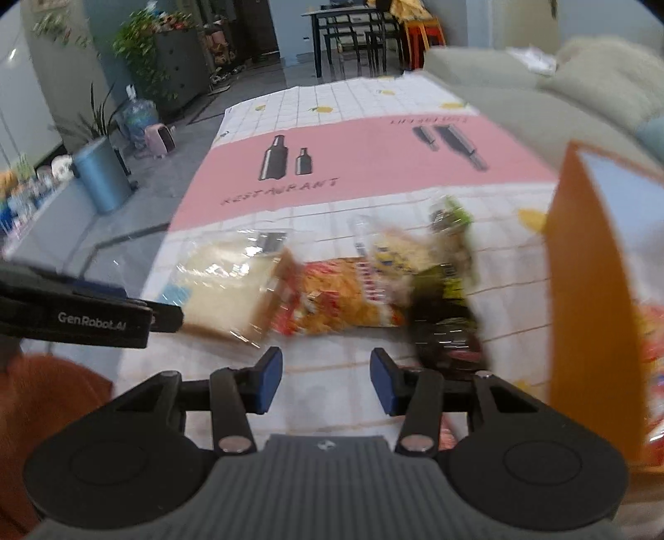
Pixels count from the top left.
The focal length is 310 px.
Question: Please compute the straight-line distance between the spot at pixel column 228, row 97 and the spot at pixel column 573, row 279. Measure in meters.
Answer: About 3.356 m apart.

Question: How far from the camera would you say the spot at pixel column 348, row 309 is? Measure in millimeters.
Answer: I'd estimate 227 mm.

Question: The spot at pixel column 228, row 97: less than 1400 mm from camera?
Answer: no

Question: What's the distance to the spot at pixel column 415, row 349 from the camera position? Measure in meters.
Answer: Roughly 0.207 m from the viewpoint.

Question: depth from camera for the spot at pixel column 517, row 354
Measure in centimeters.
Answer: Roughly 20.4 cm.

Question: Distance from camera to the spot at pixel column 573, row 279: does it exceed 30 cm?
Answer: no

